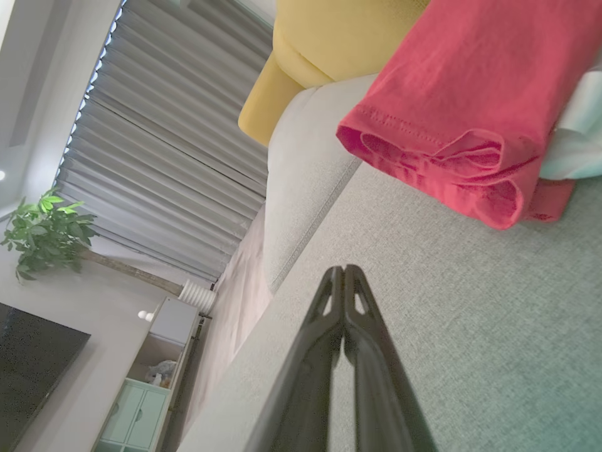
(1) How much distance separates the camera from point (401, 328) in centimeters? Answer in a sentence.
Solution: Point (401, 328) lies at roughly 18 cm from the camera.
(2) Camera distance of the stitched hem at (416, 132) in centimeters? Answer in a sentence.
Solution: The stitched hem at (416, 132) appears at a camera distance of 16 cm.
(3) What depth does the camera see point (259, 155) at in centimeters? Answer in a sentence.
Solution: Point (259, 155) is at a depth of 368 cm.
